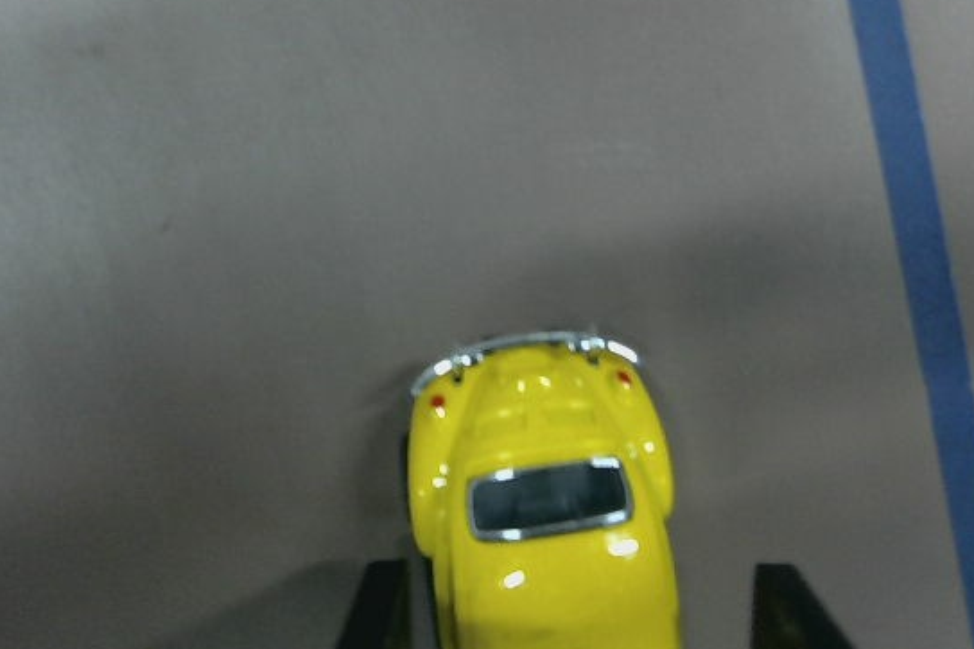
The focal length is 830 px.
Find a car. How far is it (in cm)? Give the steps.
Position in the image: (540, 483)
Edge pixels: (417, 544), (666, 528)
Size in the image = sqrt((666 - 417)^2 + (544 - 528)^2) = 250 px
Actual size ≈ 4.2 cm
Depth = focal length * actual size / size in the image = 830 * 4.2 / 250 = 13.9 cm
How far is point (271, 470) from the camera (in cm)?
16.3
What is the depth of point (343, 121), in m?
0.15
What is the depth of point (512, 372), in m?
0.15
